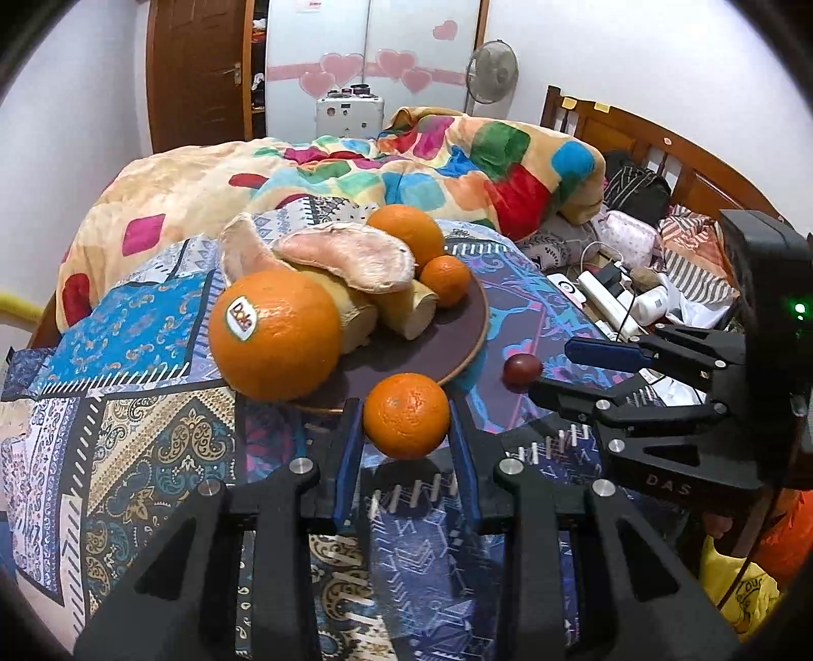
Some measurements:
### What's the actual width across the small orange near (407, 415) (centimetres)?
About 3.2 centimetres.

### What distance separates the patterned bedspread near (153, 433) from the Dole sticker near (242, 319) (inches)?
About 4.5 inches.

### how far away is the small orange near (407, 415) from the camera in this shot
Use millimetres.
About 105 millimetres.

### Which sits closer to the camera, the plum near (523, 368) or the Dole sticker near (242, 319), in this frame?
The Dole sticker.

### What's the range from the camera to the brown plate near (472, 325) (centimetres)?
About 20.0 centimetres.

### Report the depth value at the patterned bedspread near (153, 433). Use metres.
About 0.136 metres.

